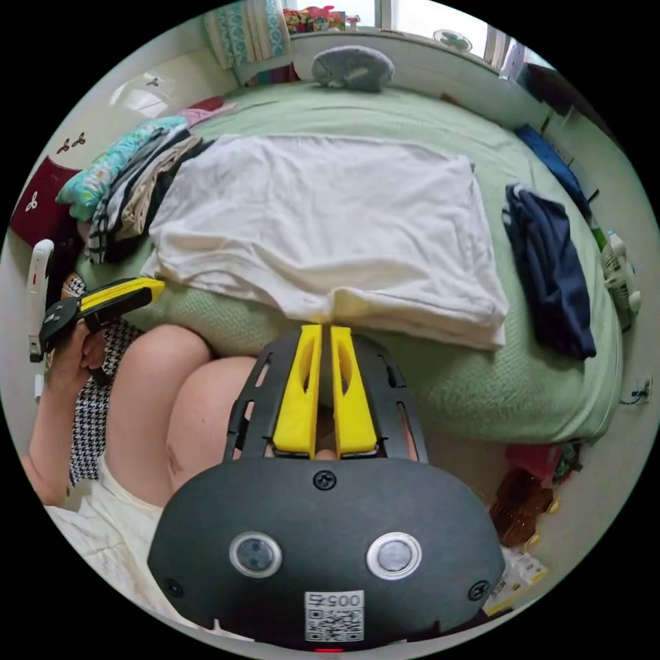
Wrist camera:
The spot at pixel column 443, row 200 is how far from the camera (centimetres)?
19.8 centimetres
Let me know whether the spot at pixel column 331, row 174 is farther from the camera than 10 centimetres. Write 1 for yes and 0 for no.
1
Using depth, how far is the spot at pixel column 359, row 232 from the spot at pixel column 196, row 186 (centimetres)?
31.7 centimetres
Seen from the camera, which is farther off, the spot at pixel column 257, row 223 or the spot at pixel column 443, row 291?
The spot at pixel column 257, row 223
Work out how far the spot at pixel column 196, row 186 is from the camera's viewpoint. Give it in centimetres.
23.2 centimetres
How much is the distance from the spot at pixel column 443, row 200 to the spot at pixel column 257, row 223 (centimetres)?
25.5 centimetres
